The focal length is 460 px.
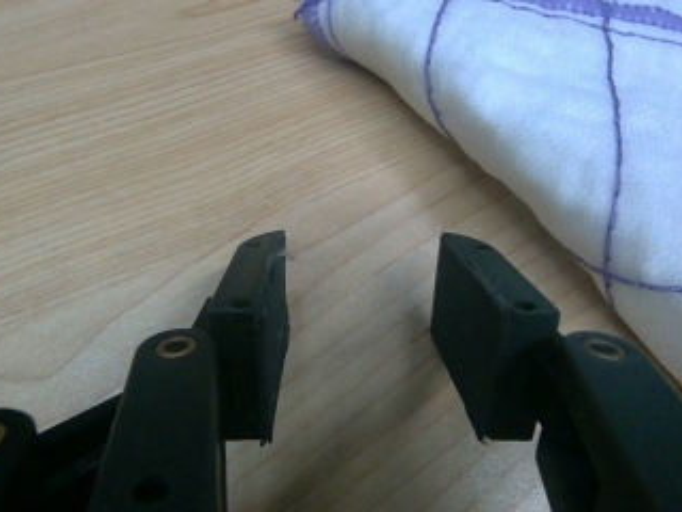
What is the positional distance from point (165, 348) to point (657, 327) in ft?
0.319

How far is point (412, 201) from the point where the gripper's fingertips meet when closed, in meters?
0.031

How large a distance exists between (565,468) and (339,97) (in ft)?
0.389

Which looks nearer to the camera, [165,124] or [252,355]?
[252,355]

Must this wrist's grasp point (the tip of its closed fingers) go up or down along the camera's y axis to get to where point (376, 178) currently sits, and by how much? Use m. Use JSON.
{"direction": "up", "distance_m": 0.030}

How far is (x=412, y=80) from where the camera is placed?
12.4cm

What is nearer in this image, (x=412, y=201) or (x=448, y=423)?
(x=448, y=423)

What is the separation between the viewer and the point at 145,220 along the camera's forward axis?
121mm

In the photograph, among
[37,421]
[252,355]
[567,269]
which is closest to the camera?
[252,355]

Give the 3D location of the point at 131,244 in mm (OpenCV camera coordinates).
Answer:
(-54, -3, 117)

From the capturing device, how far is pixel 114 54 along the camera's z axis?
0.494ft

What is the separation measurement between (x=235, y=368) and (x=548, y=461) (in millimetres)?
48

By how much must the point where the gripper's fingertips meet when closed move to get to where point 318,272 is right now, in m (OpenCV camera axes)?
(-0.010, -0.004, 0.003)

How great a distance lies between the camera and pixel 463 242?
9.0cm

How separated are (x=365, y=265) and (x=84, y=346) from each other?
0.228 feet

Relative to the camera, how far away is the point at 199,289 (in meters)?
0.113

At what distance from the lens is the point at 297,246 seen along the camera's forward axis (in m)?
0.120

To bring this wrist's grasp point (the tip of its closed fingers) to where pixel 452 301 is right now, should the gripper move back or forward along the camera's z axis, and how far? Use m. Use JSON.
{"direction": "back", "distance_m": 0.026}

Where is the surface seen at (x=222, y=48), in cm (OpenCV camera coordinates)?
(-4.0, -7.1, 15.5)

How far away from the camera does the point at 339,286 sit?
115 millimetres

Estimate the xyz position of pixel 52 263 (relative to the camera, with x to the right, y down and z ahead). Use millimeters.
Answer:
(-73, 2, 113)

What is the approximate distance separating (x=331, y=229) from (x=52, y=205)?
0.249ft

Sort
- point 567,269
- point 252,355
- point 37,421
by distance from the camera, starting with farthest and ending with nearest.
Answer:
point 567,269 → point 37,421 → point 252,355

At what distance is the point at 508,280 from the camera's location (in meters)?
0.077

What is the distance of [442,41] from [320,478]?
0.109 metres

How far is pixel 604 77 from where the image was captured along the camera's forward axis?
0.389 ft

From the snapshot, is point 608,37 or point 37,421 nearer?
point 37,421
